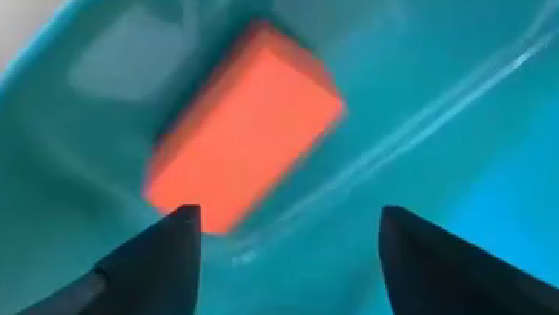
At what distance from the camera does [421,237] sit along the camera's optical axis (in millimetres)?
90

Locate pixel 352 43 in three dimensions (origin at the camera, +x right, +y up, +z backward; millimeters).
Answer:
(25, 39, -172)

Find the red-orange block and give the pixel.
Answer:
(243, 128)

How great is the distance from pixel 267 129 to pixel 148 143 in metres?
0.055

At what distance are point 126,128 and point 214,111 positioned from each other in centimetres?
4.9

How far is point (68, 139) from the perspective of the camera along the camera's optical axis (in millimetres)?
166

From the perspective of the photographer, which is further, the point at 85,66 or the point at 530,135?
the point at 530,135

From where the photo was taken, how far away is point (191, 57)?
0.532 feet

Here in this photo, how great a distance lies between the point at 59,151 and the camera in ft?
0.542

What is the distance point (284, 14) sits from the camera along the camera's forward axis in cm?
16.1

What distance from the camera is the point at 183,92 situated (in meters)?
0.167

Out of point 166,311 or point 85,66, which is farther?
point 85,66

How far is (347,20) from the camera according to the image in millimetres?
166

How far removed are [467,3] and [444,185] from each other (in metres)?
0.065

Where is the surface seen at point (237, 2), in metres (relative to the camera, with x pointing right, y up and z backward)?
(-0.013, 0.049, -0.155)

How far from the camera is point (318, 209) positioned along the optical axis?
0.680 ft

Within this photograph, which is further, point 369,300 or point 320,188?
point 320,188
